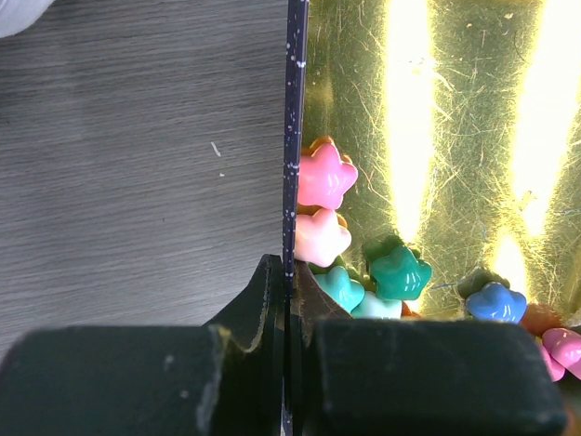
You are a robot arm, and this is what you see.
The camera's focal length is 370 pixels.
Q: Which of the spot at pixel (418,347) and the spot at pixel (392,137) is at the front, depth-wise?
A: The spot at pixel (418,347).
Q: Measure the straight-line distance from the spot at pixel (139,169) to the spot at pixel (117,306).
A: 9.7cm.
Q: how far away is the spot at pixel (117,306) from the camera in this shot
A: 25.4cm.
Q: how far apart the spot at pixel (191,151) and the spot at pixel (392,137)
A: 13.9cm.
